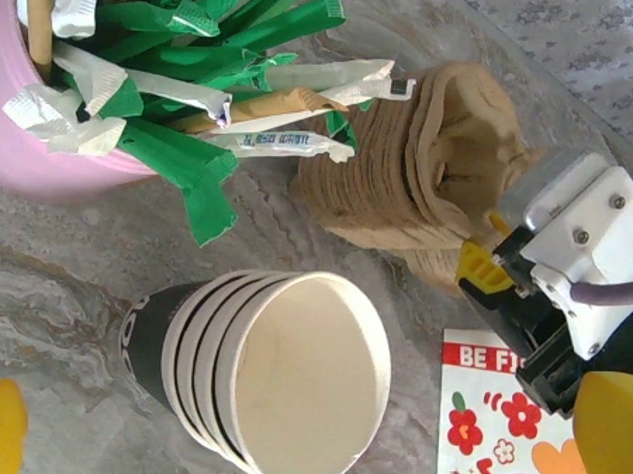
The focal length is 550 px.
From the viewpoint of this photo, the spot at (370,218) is 15.1 inches away.
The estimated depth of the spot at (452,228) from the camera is 13.7 inches.
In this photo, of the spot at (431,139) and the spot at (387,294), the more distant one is the spot at (387,294).
